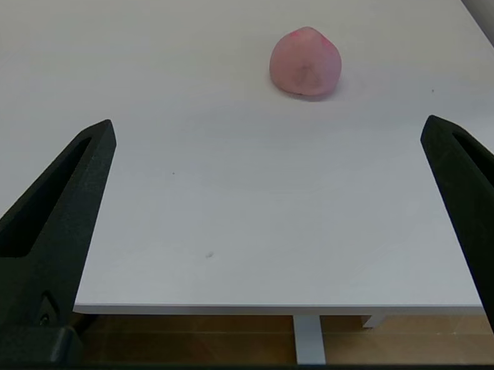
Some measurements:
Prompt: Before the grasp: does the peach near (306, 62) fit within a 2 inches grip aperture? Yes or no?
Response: no

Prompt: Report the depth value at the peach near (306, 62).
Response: ~14.4 inches

